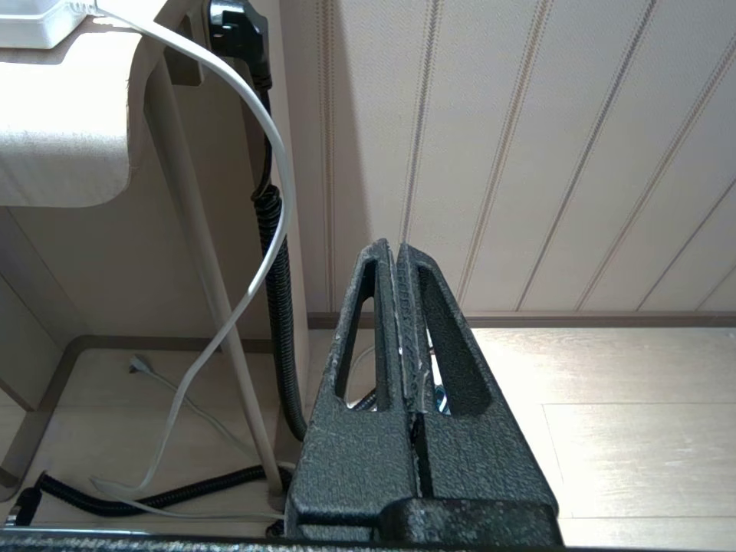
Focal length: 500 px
1. Which of pixel (533, 175) and pixel (515, 317) is at the front, depth-wise?
Pixel (533, 175).
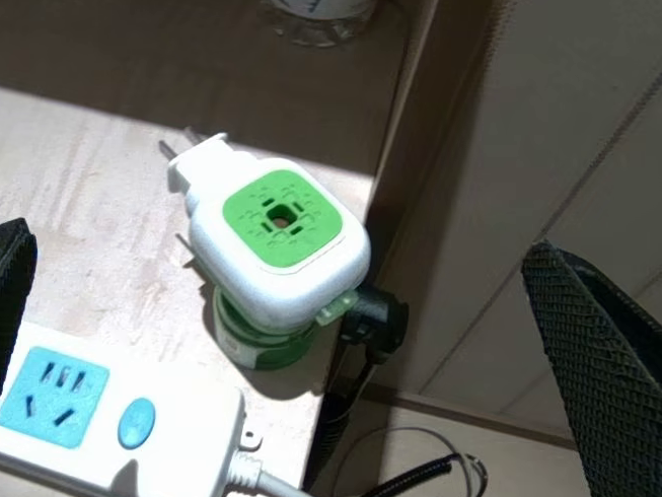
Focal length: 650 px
2. Which of pixel (248, 480) and pixel (296, 70) is at the front, depth-wise?
Pixel (248, 480).
